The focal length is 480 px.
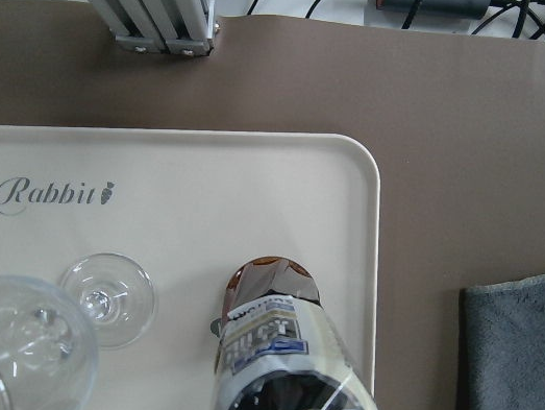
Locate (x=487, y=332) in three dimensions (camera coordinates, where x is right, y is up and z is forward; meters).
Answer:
(0.151, -0.090, 0.341)

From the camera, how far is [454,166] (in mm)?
358

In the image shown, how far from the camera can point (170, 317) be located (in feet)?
1.146

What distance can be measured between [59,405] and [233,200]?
191 mm

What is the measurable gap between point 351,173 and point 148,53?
0.564 feet

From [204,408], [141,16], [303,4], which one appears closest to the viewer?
[141,16]

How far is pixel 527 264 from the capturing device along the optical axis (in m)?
0.359

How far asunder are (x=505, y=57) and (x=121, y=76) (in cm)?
28.1

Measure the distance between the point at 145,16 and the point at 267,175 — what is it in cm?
13.2

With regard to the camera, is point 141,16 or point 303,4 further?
point 303,4

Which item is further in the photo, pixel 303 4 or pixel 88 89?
pixel 303 4

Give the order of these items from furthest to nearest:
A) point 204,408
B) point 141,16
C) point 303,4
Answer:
point 303,4, point 204,408, point 141,16

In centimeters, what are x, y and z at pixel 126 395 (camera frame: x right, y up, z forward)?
(-10.7, -14.0, 34.7)

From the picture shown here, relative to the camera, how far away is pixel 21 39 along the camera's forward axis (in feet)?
1.145

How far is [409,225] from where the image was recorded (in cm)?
35.6

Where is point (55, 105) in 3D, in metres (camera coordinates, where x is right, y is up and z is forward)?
(-0.158, 0.072, 0.349)

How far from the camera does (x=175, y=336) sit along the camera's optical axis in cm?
34.9

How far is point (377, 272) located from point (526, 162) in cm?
13.6

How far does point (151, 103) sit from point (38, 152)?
0.296 feet

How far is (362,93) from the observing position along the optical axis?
1.169 ft

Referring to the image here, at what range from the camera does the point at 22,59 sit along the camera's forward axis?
349 millimetres

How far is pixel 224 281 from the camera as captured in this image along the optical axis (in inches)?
13.80
